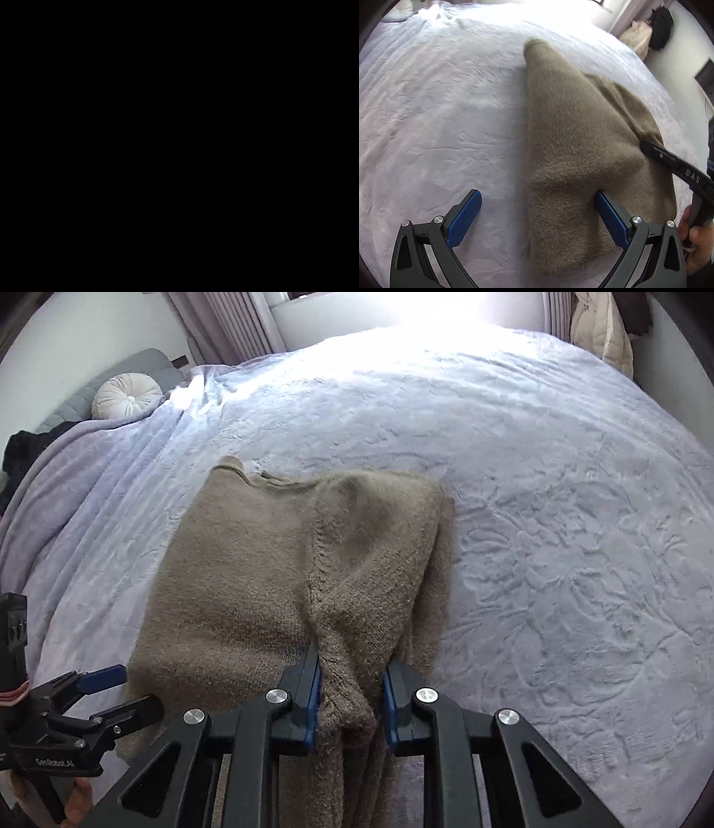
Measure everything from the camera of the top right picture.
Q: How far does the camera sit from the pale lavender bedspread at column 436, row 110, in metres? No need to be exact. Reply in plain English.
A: Looking through the camera, the pale lavender bedspread at column 436, row 110 is about 0.12 m away.
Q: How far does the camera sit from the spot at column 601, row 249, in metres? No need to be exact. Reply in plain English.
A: Looking through the camera, the spot at column 601, row 249 is about 0.09 m away.
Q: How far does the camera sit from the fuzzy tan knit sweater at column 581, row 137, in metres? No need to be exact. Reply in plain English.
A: Looking through the camera, the fuzzy tan knit sweater at column 581, row 137 is about 0.11 m away.
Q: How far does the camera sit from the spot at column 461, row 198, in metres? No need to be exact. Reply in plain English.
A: Looking through the camera, the spot at column 461, row 198 is about 0.10 m away.
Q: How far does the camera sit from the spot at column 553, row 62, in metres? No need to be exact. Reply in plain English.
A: Looking through the camera, the spot at column 553, row 62 is about 0.14 m away.
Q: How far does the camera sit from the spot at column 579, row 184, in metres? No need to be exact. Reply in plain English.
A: Looking through the camera, the spot at column 579, row 184 is about 0.10 m away.
